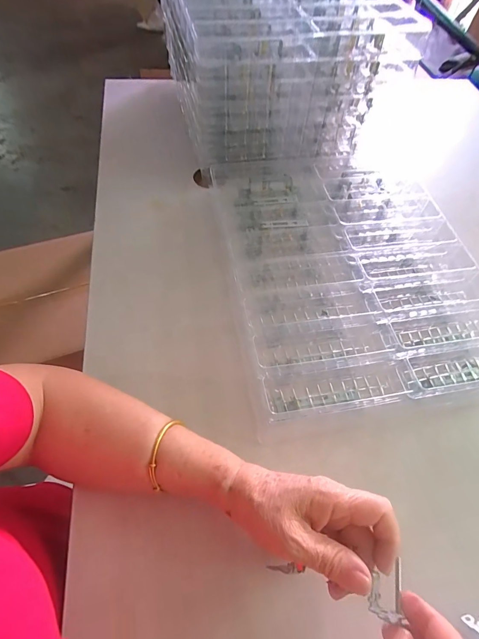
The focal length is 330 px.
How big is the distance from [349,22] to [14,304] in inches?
33.23

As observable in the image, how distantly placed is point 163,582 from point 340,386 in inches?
10.38

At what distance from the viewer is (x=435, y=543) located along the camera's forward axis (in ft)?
1.03

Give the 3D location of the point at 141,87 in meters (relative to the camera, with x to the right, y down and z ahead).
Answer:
(-0.222, -0.529, 0.832)

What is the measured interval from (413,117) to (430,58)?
2.08 m

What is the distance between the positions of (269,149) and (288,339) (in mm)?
368

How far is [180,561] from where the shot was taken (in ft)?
0.98

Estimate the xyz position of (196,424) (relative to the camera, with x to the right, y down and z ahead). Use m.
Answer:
(-0.047, 0.118, 0.363)

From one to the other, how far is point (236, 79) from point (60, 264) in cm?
61.5

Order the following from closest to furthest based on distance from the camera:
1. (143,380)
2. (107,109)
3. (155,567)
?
(155,567) → (143,380) → (107,109)

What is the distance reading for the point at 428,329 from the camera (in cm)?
42.7

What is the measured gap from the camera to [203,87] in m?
0.53

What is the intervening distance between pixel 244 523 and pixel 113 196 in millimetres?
535

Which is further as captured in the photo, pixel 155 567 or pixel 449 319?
pixel 449 319

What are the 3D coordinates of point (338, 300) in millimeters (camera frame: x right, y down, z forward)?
(136, -23, 451)

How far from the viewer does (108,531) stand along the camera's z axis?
0.31 metres

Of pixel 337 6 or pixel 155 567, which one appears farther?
pixel 337 6

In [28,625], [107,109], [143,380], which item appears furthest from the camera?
[107,109]

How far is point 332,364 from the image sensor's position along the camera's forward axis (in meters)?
0.38

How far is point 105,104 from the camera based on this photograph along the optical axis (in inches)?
32.74

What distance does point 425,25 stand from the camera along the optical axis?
0.50m

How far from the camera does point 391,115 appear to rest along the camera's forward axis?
24.02 inches
